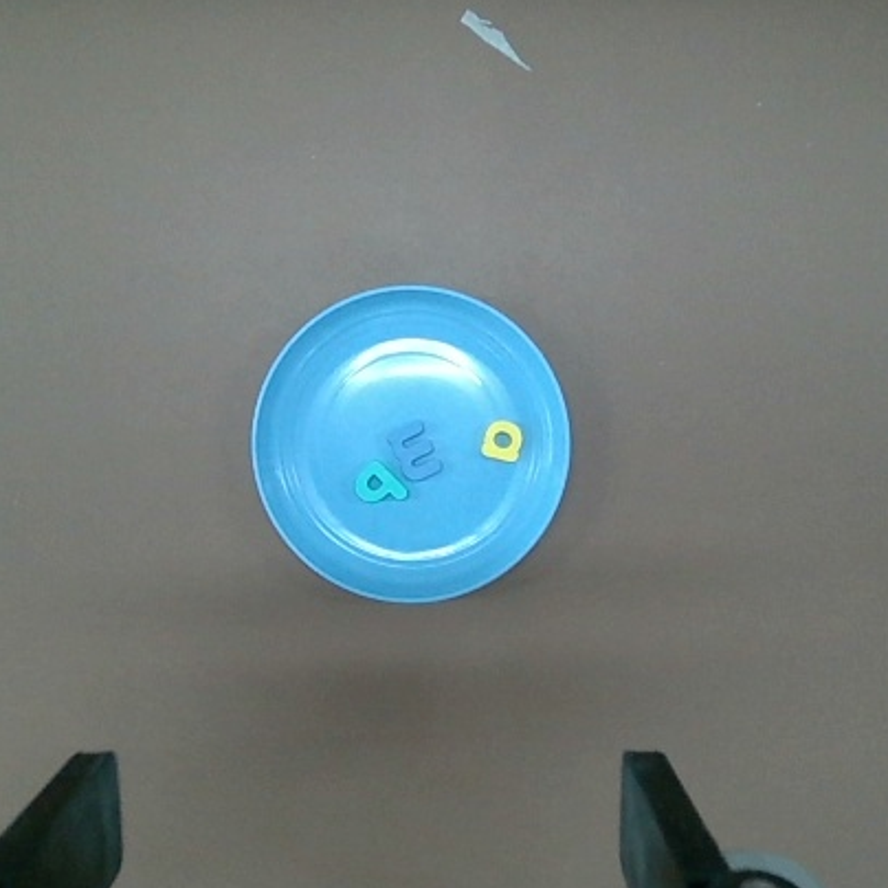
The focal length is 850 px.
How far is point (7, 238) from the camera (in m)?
0.549
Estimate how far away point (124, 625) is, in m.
0.564
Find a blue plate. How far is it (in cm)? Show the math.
Position in the image: (412, 429)
Edge pixels: (253, 444), (568, 444)
Apparent span = 568 − 253 = 315 px
Real span ≈ 19.6 cm
Depth = focal length × real span / apparent span = 850 × 19.6 / 315 = 52.9 cm
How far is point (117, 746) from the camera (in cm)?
56.9
